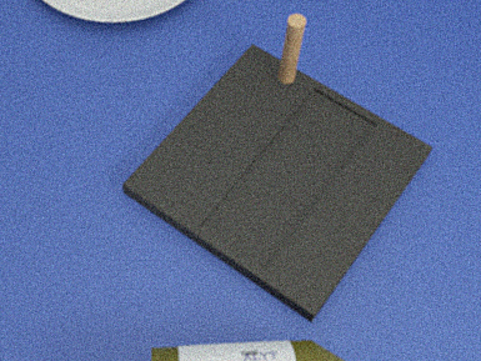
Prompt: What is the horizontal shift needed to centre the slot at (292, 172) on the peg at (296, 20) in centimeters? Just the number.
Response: 8.1

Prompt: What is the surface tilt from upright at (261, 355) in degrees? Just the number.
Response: 57

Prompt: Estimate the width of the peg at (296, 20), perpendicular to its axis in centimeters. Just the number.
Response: 1.2

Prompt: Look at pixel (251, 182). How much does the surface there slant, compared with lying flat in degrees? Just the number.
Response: 0

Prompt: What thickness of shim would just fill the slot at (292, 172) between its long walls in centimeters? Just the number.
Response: 5.1

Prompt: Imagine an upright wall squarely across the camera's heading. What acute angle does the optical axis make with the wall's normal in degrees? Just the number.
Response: 60

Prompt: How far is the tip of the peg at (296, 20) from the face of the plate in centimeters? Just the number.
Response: 6.2

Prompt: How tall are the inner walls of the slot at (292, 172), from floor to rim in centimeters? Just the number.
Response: 0.3

